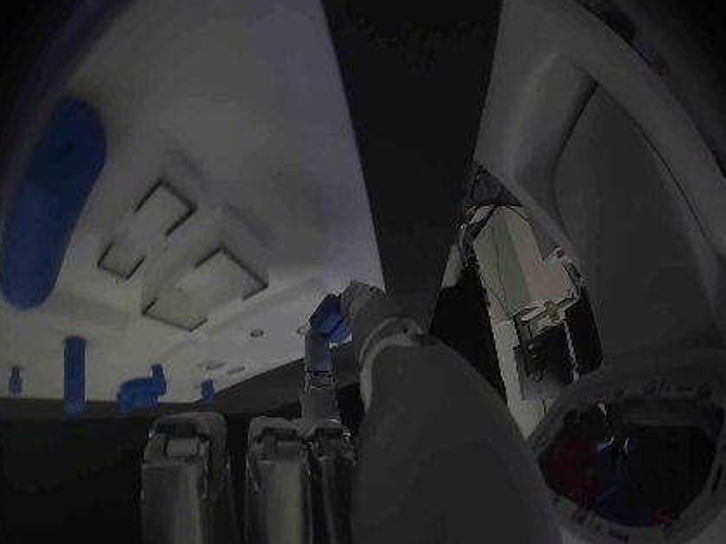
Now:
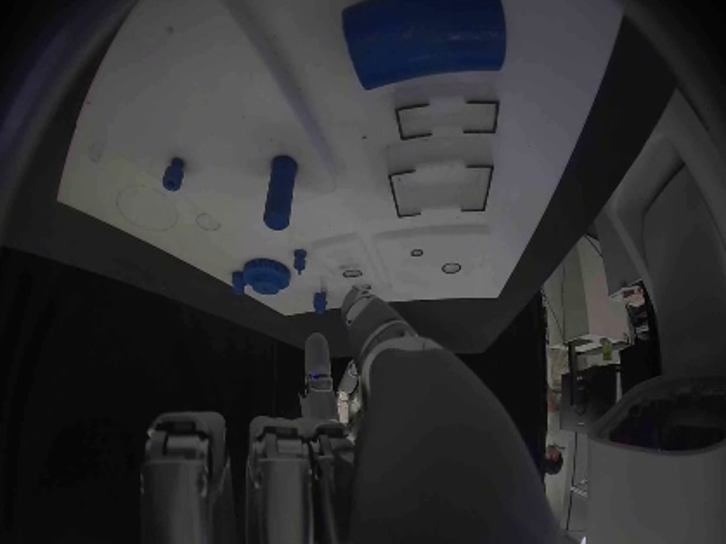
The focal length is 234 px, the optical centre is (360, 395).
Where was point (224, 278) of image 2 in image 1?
[113, 399]
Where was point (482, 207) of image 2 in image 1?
[263, 284]
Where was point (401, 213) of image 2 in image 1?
[189, 328]
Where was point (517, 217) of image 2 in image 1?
[341, 254]
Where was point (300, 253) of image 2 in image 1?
[156, 367]
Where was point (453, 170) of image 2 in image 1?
[192, 274]
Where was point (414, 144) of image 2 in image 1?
[142, 275]
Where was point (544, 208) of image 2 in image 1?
[372, 227]
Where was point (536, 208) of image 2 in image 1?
[358, 234]
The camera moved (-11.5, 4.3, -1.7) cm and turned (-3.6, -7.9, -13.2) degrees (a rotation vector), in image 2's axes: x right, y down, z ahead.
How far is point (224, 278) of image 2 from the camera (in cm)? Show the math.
In image 1: (113, 399)
Lens distortion: too large to triangulate
Depth ≈ 28.0 cm
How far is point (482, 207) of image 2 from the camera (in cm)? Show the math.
In image 1: (263, 284)
Lens distortion: too large to triangulate
Depth ≈ 13.6 cm
